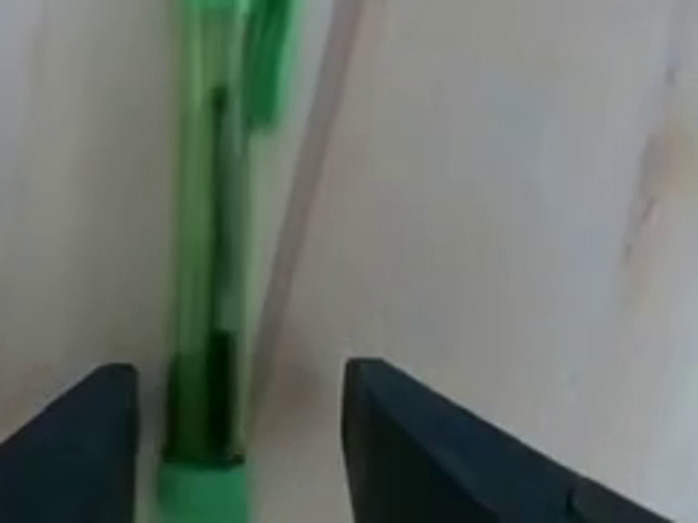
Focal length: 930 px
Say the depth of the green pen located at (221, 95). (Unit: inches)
About 4.1 inches from the camera.
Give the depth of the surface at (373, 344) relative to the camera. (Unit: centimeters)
Estimated at 11.7 centimeters.
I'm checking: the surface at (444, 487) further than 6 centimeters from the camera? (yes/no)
Yes
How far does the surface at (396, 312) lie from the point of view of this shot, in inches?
4.6 inches.
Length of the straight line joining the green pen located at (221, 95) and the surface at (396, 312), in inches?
That's roughly 1.4 inches.
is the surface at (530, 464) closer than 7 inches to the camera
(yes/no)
Yes
